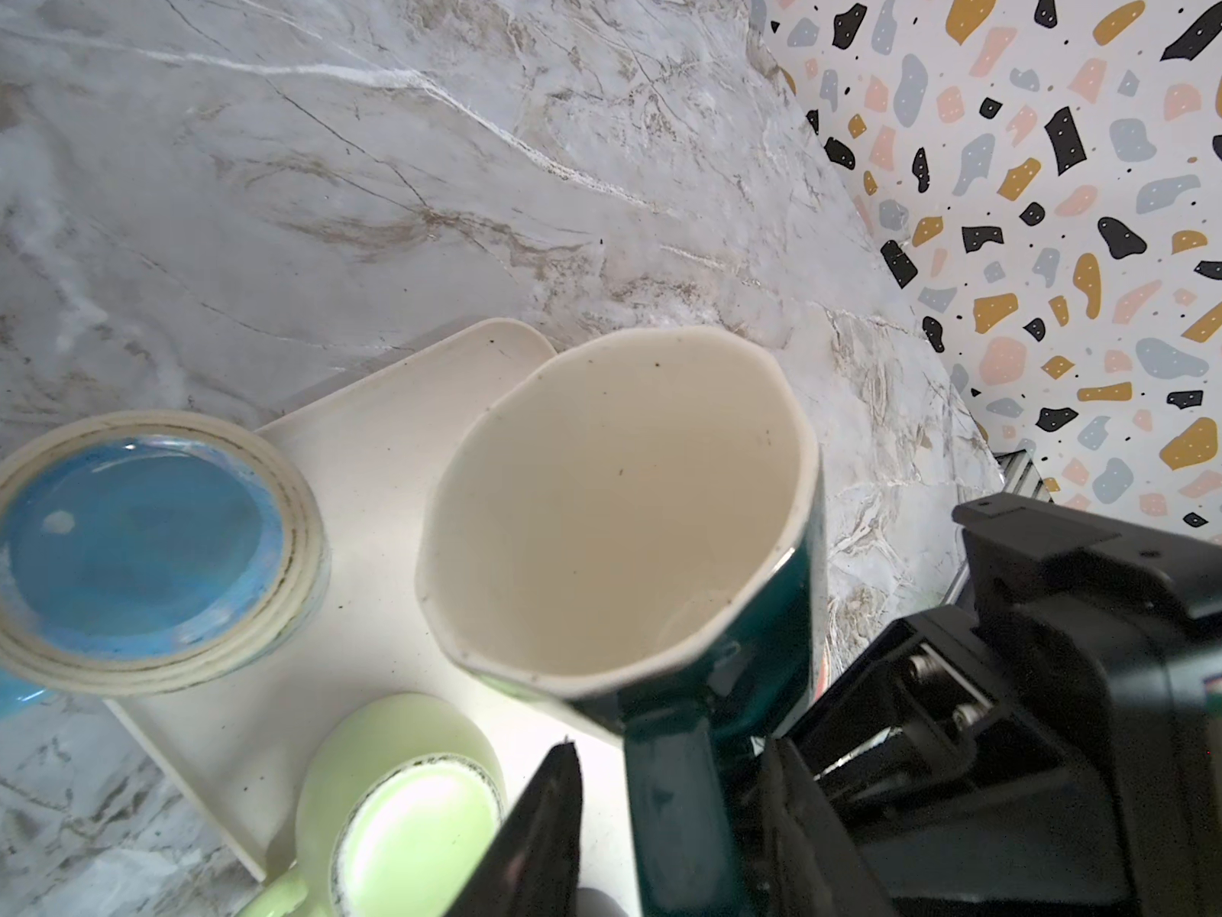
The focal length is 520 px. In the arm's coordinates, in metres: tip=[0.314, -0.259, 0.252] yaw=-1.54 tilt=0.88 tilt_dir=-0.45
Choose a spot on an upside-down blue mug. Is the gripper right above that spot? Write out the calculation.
Upside-down blue mug: pixel (133, 547)
Going straight down, the gripper lands at: (670, 781)
Offset right in the image ≈ -0.116 m
Offset up in the image ≈ 0.051 m
Image right, in the arm's axes = (cos(yaw), sin(yaw)) = (cos(-1.54), sin(-1.54)) = (0.031, -1.000)
Image up, in the arm's axes = (-sin(yaw), cos(yaw)) = (1.000, 0.031)
Move = offset right × image right + offset up × image up = -0.116 × (0.031, -1.000) + 0.051 × (1.000, 0.031) = (0.047, 0.118) m
Goal = tip + move = (0.314, -0.259) + (0.047, 0.118) = (0.361, -0.141) m
Distance to move = √(0.047² + 0.118²) = 0.127 m
Lined up (within 0.02 m)? 0.127 ≥ 0.02, so no
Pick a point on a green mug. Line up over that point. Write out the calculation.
Green mug: pixel (404, 802)
Going straight down, the gripper lands at: (670, 781)
Offset right in the image ≈ -0.032 m
Offset up in the image ≈ -0.027 m
Image right, in the arm's axes = (cos(yaw), sin(yaw)) = (cos(-1.54), sin(-1.54)) = (0.031, -1.000)
Image up, in the arm's axes = (-sin(yaw), cos(yaw)) = (1.000, 0.031)
Move = offset right × image right + offset up × image up = -0.032 × (0.031, -1.000) + (-0.027) × (1.000, 0.031) = (-0.028, 0.031) m
Goal = tip + move = (0.314, -0.259) + (-0.028, 0.031) = (0.286, -0.228) m
Distance to move = √((-0.028)² + 0.031²) = 0.042 m
Lined up before the move (within 0.02 m)? 0.042 ≥ 0.02, so no
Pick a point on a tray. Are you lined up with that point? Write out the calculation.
Tray: pixel (394, 443)
Going straight down, the gripper lands at: (670, 781)
Offset right in the image ≈ -0.051 m
Offset up in the image ≈ 0.130 m
Image right, in the arm's axes = (cos(yaw), sin(yaw)) = (cos(-1.54), sin(-1.54)) = (0.031, -1.000)
Image up, in the arm's axes = (-sin(yaw), cos(yaw)) = (1.000, 0.031)
Move = offset right × image right + offset up × image up = -0.051 × (0.031, -1.000) + 0.130 × (1.000, 0.031) = (0.128, 0.055) m
Goal = tip + move = (0.314, -0.259) + (0.128, 0.055) = (0.442, -0.204) m
Distance to move = √(0.128² + 0.055²) = 0.139 m
Lined up (within 0.02 m)? 0.139 ≥ 0.02, so no
